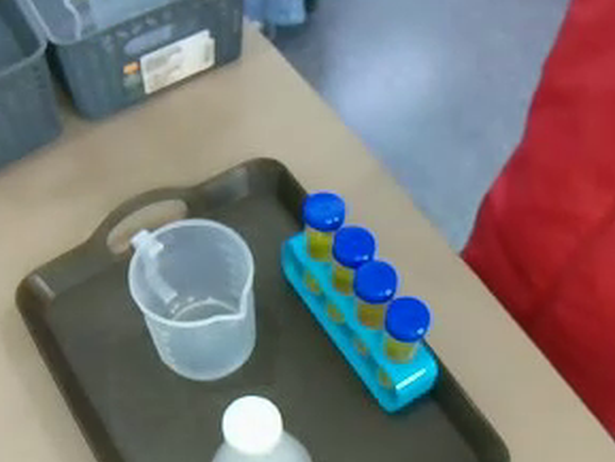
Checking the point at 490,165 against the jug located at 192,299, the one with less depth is the jug located at 192,299.
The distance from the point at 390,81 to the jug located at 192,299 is 5.2ft.
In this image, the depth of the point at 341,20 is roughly 7.5ft.
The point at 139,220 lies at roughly 2.5ft from the camera.
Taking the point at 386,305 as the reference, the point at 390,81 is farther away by 5.2ft.
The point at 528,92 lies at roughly 7.1ft from the camera.
